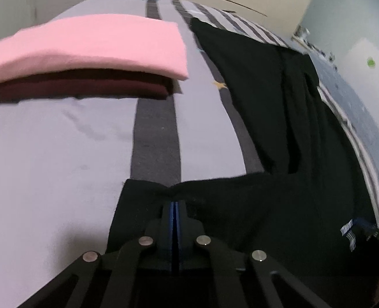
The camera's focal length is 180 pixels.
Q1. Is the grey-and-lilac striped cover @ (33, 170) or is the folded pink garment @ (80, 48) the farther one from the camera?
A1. The folded pink garment

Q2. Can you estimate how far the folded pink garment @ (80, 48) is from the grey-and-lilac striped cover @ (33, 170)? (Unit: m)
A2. About 0.128 m

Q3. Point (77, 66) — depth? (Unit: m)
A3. About 0.135 m

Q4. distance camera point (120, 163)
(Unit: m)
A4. About 0.132 m

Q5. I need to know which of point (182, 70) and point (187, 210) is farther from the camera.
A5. Point (182, 70)

